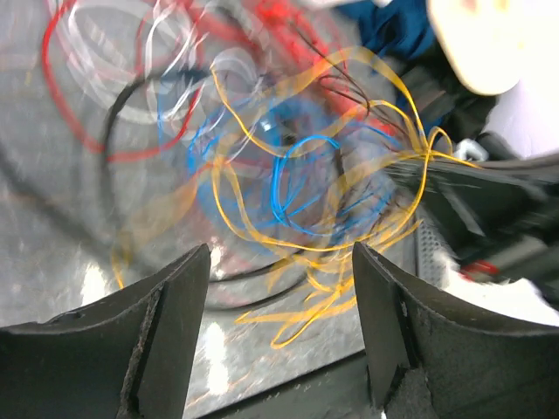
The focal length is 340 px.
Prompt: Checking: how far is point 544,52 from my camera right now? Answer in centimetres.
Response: 70.4 centimetres.

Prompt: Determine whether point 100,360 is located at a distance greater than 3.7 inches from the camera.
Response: No.

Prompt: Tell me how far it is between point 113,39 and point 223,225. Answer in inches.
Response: 7.1 inches.

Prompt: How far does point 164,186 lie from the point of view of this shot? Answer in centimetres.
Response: 29.4 centimetres.

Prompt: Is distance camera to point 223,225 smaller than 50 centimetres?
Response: Yes.

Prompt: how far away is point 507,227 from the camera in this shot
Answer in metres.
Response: 0.211 metres.

